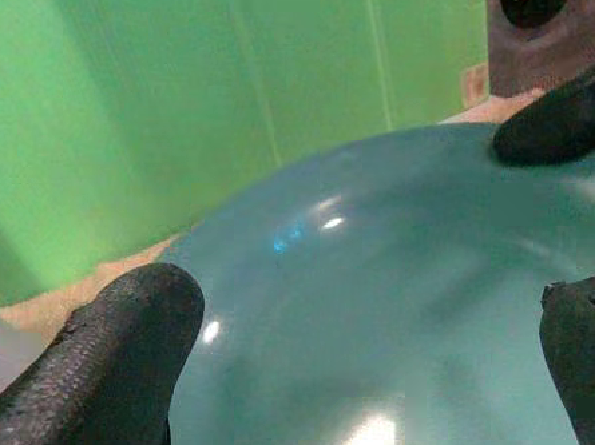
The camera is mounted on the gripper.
- Report the depth value at the spot at (x=111, y=207).
- 29.7 cm
- I'd like to know the distance between the spot at (x=369, y=361) and the spot at (x=289, y=201).
- 8.6 cm
- What is the depth value of the spot at (x=217, y=219)?
- 24.4 cm
- The spot at (x=289, y=201) or the spot at (x=369, y=361), which one's closer?
- The spot at (x=369, y=361)
- What's the spatial distance between the spot at (x=262, y=239) and the spot at (x=104, y=78)?
- 11.5 cm
- I want to know how far the spot at (x=262, y=239) is from the camera.
- 24.1 cm
- For this image, determine the depth of the spot at (x=104, y=78).
- 27.2 cm
- What's the distance to the spot at (x=261, y=229) from the camera position?
- 24.3 cm
